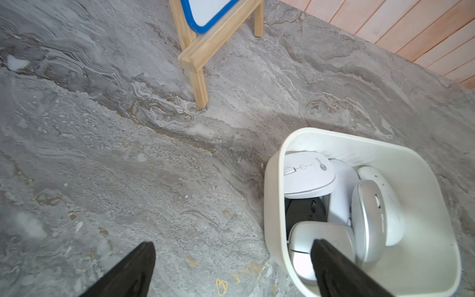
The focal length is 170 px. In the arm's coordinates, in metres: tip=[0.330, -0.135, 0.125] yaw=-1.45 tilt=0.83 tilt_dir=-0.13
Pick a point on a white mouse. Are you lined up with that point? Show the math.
White mouse: pixel (367, 172)
Where the gripper would land if lowered vertically: (208, 228)
Error right in the picture ≈ 0.237 m
Error up in the picture ≈ 0.072 m
Picture right, in the arm's axes = (cos(yaw), sin(yaw)) = (cos(-1.45), sin(-1.45)) = (0.121, -0.993)
Picture up, in the arm's axes = (-sin(yaw), cos(yaw)) = (0.993, 0.121)
Move = error right × picture right + error up × picture up = 0.237 × (0.121, -0.993) + 0.072 × (0.993, 0.121) = (0.100, -0.227) m
Target = tip + move = (0.330, -0.135) + (0.100, -0.227) = (0.430, -0.362) m
Length of the move = √(0.100² + (-0.227)²) = 0.248 m
Lined up (within 0.02 m)? 0.248 ≥ 0.02, so no
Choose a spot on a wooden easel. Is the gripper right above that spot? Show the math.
Wooden easel: pixel (201, 46)
Where the gripper would land if lowered vertically: (208, 228)
Error right in the picture ≈ -0.025 m
Error up in the picture ≈ 0.159 m
Picture right, in the arm's axes = (cos(yaw), sin(yaw)) = (cos(-1.45), sin(-1.45)) = (0.121, -0.993)
Picture up, in the arm's axes = (-sin(yaw), cos(yaw)) = (0.993, 0.121)
Move = error right × picture right + error up × picture up = -0.025 × (0.121, -0.993) + 0.159 × (0.993, 0.121) = (0.155, 0.044) m
Target = tip + move = (0.330, -0.135) + (0.155, 0.044) = (0.485, -0.091) m
Length of the move = √(0.155² + 0.044²) = 0.161 m
Lined up (within 0.02 m)? 0.161 ≥ 0.02, so no
